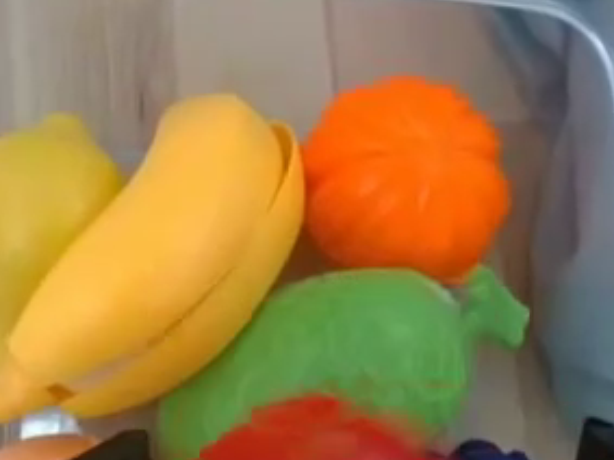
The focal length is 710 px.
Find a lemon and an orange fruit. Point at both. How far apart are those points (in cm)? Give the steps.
Lemon: at (5, 211), depth ≈ 14.1 cm
Orange fruit: at (406, 168), depth ≈ 15.8 cm
Gap across the image ≈ 8.4 cm
Depth gap = 15.8 - 14.1 = 1.7 cm
Total distance = √(gap across the image² + depth gap²) = √(8.4² + 1.7²) = 8.6 cm
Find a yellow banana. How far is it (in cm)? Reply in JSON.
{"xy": [161, 257], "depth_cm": 12.1}
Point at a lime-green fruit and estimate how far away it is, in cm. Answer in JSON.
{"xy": [330, 350], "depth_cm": 13.6}
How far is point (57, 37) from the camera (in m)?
0.19
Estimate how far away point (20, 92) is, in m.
0.19
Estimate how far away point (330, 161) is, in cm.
16.0
